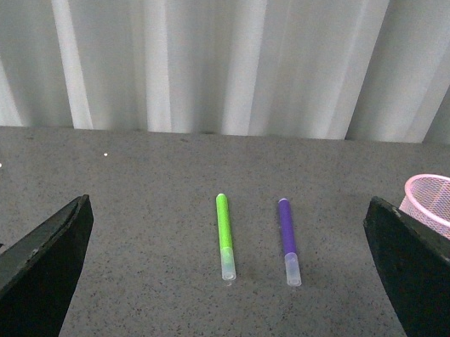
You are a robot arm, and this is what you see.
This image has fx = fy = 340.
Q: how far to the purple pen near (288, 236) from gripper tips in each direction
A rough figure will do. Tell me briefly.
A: About 112 millimeters right, 255 millimeters down and 235 millimeters forward.
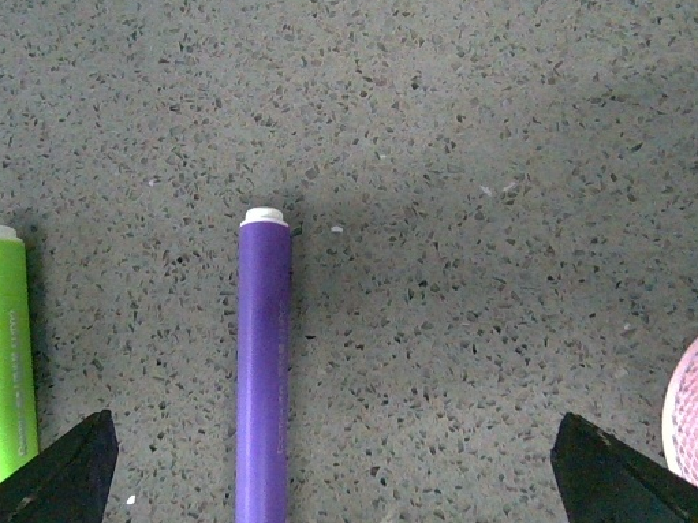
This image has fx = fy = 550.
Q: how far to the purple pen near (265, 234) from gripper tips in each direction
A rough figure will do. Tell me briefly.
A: About 13 millimeters left, 10 millimeters up and 77 millimeters forward.
